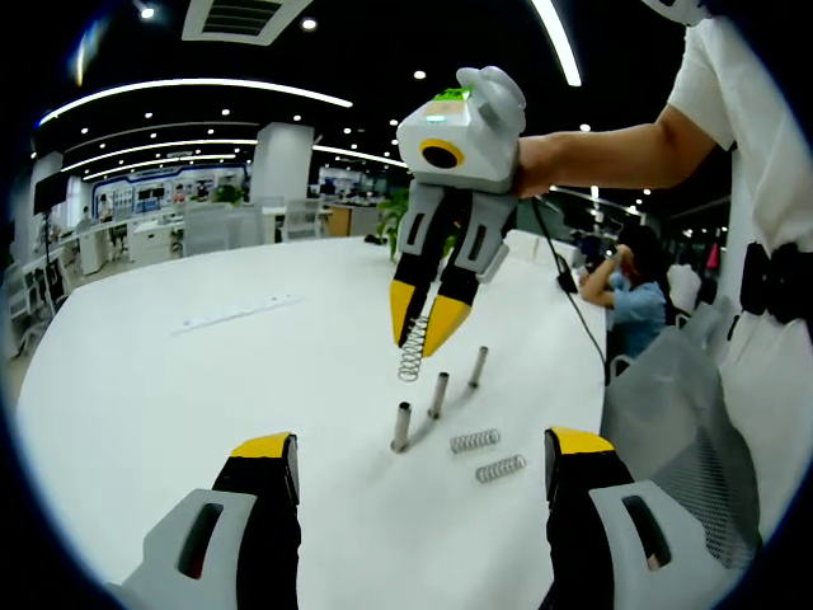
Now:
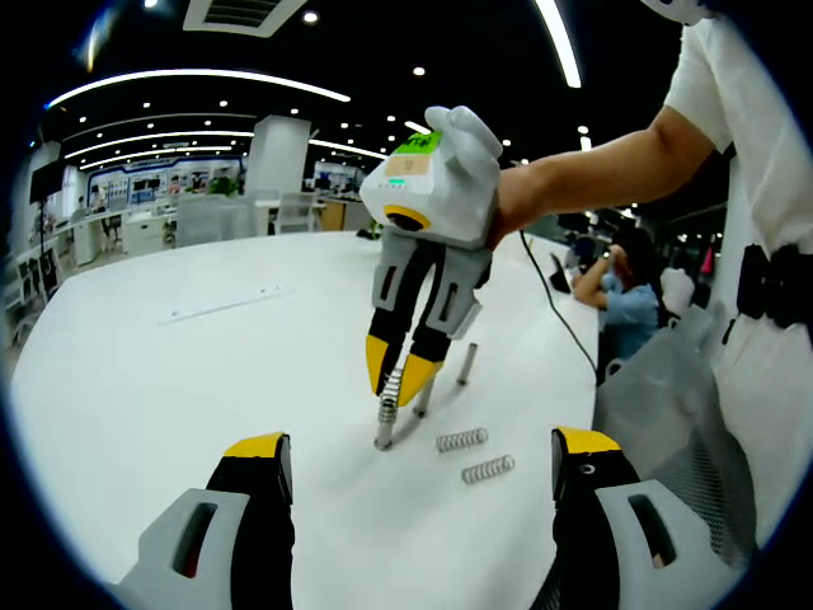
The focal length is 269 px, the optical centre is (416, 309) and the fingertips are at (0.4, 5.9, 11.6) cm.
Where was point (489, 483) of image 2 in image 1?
[502, 482]
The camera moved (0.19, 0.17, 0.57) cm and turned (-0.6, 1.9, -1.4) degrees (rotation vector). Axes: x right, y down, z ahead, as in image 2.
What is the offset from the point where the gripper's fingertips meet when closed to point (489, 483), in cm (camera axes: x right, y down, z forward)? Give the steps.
Same point in image 1: (502, 482)
Lens distortion: too large to triangulate
Depth by eye: about 20.6 cm
Right of the camera: about 6.8 cm
Down from the camera: about 16.1 cm
From the fingertips = (right, down, depth) - fingertips = (6.8, 16.1, 20.6) - (0.4, 5.9, 11.6) = (6.4, 10.2, 9.0) cm
Between the fingers? no
